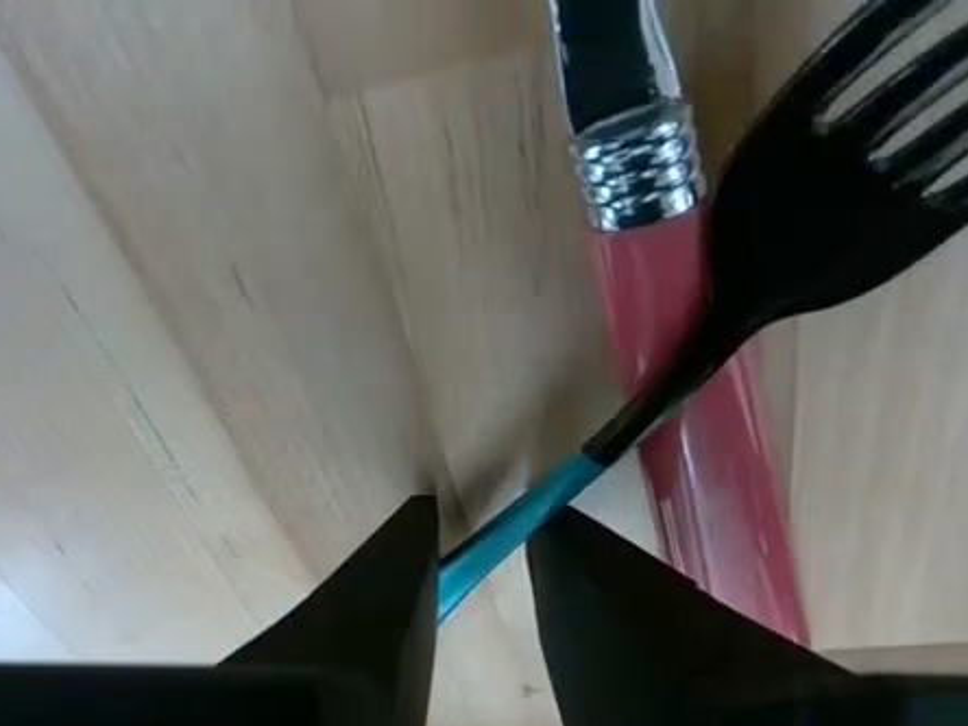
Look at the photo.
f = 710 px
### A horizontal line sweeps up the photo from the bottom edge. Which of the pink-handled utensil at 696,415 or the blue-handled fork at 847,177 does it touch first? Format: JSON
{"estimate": "the pink-handled utensil"}

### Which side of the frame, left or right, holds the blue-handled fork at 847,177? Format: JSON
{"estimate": "right"}

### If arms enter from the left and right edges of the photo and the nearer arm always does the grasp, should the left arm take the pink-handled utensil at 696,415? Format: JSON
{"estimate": "no"}

